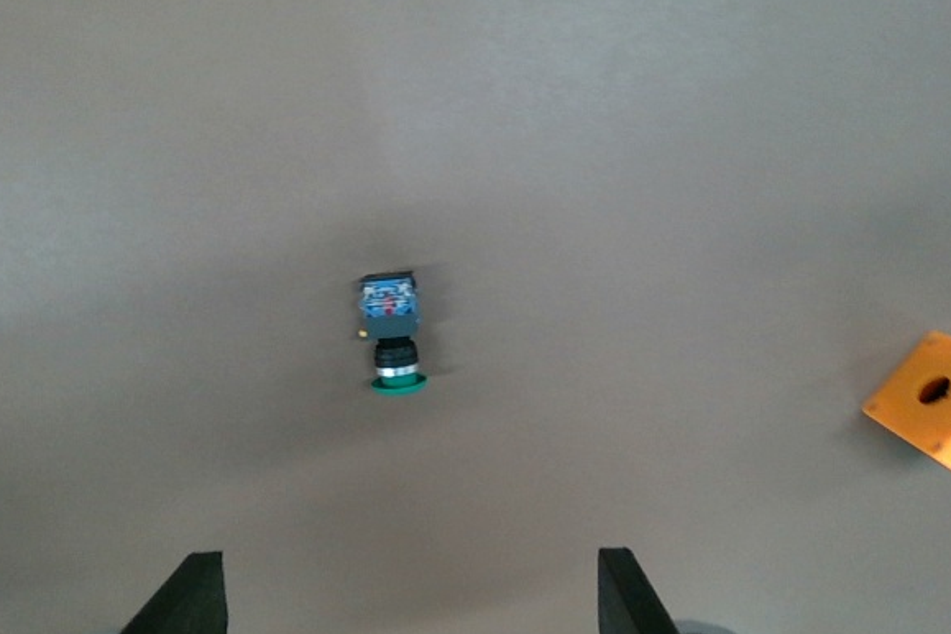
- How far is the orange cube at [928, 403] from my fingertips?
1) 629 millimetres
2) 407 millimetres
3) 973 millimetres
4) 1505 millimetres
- 2)
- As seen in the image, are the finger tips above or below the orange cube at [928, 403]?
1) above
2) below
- 2)
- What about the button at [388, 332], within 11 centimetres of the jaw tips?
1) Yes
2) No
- 2)
